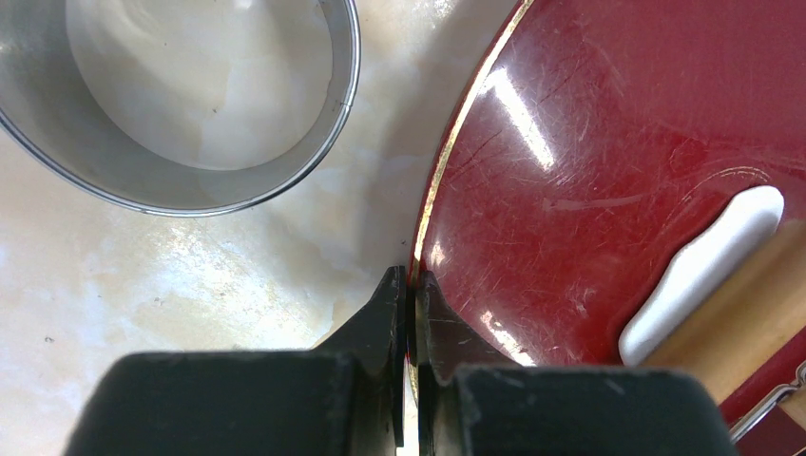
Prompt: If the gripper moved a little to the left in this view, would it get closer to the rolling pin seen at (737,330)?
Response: no

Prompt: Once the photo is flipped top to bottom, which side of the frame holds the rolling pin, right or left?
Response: right

